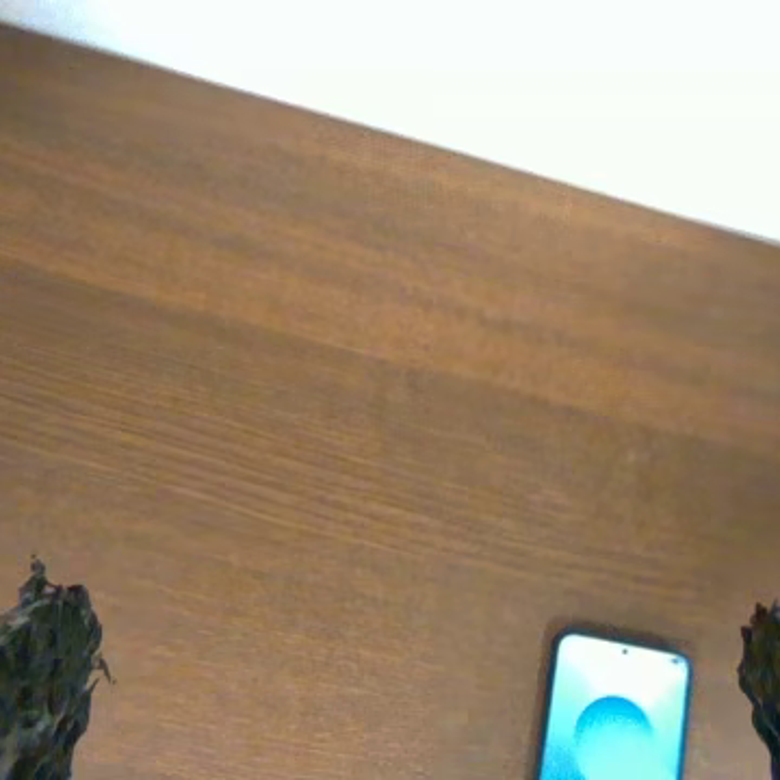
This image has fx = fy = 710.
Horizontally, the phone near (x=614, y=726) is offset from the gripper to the right.
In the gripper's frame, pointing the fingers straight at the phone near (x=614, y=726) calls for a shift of 9 centimeters to the right and 25 centimeters down.
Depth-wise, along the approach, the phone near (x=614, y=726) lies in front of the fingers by 18 centimeters.
